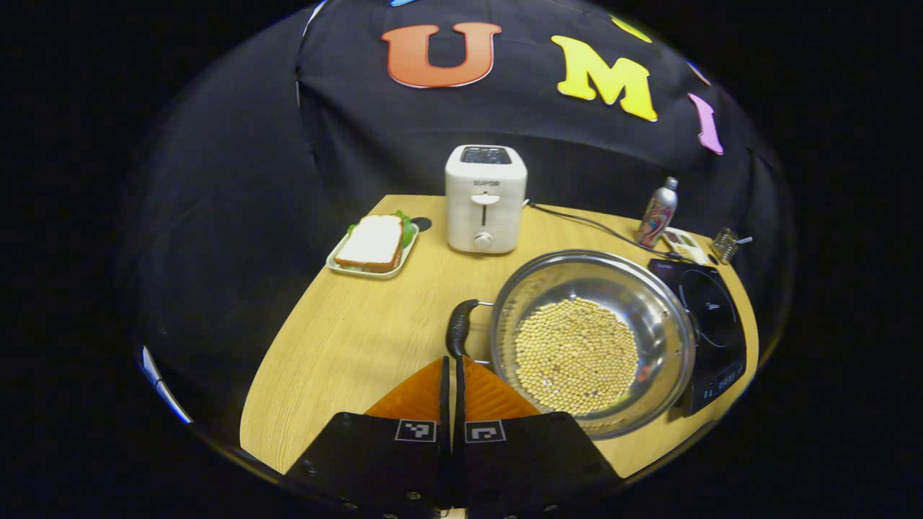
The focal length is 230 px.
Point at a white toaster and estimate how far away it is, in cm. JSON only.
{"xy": [485, 168], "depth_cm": 30.7}
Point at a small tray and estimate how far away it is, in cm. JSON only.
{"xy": [354, 271], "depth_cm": 33.5}
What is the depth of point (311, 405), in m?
0.177
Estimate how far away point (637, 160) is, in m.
0.478
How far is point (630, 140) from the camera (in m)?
0.439
